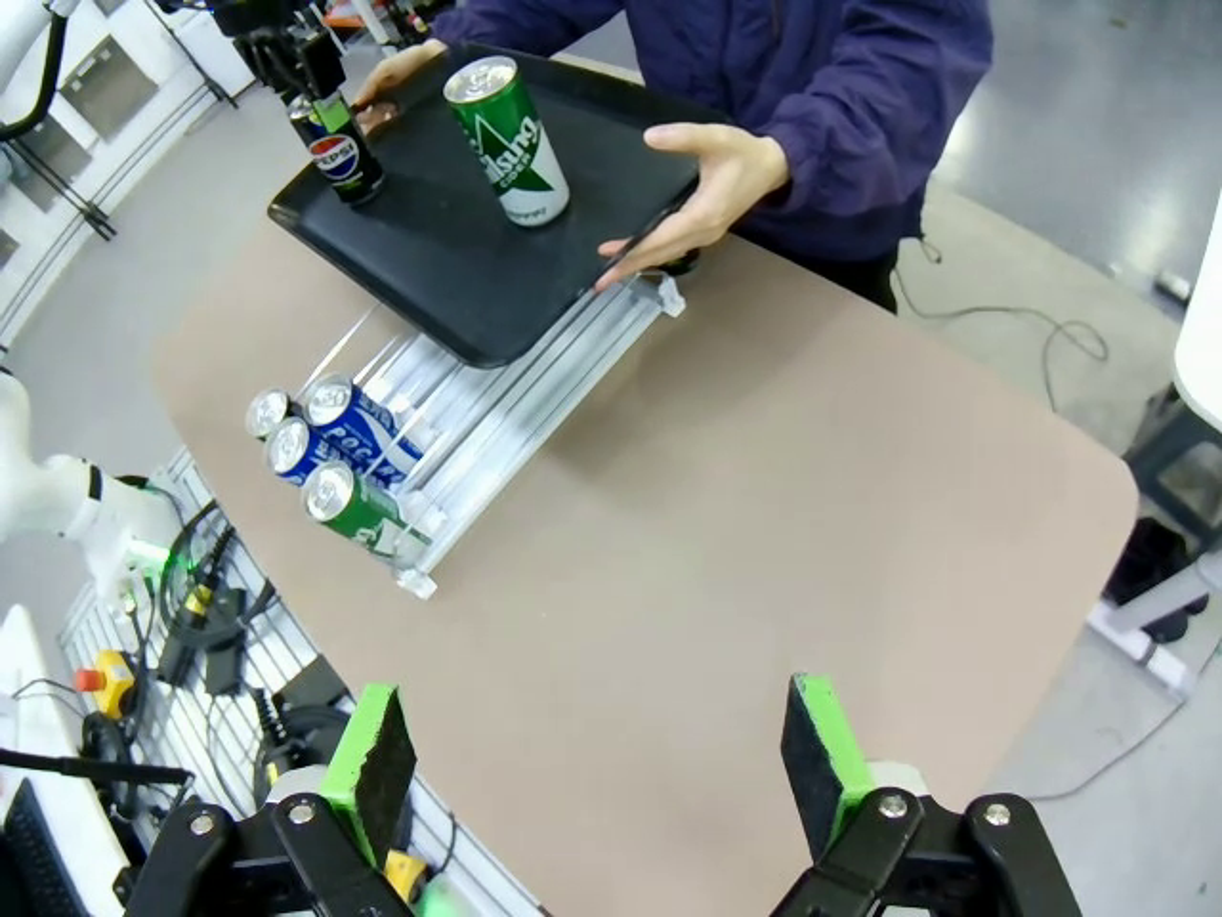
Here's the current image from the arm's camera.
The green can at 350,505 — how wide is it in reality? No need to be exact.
Approximately 0.05 m.
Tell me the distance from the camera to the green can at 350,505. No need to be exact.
It's roughly 0.52 m from the lens.
